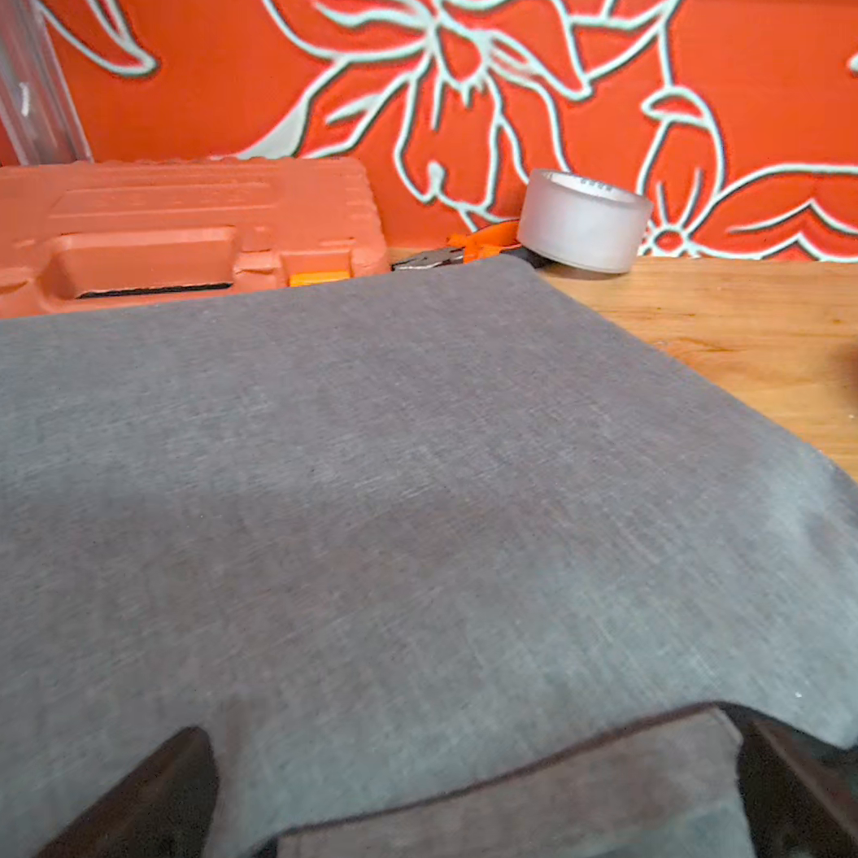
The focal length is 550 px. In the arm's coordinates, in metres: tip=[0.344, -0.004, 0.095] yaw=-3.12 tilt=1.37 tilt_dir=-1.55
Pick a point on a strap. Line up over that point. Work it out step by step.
Strap: at (524, 816)
Going straight down, the gripper lands at: (465, 808)
Offset right in the image ~ 0.011 m
Offset up in the image ~ 0.000 m
Image right, in the arm's axes = (cos(yaw), sin(yaw)) = (cos(-3.12), sin(-3.12)) = (-1.000, -0.022)
Image up, in the arm's axes = (-sin(yaw), cos(yaw)) = (0.022, -1.000)
Move = offset right * image right + offset up * image up = 0.011 * (-1.000, -0.022) + 0.000 * (0.022, -1.000) = (-0.011, 0.000) m
Goal = tip + move = (0.344, -0.004) + (-0.011, 0.000) = (0.333, -0.004) m
Distance to move = sqrt((-0.011)**2 + 0.000**2) = 0.011 m
Lined up to begin with (within 0.02 m)? 0.011 < 0.02, so yes
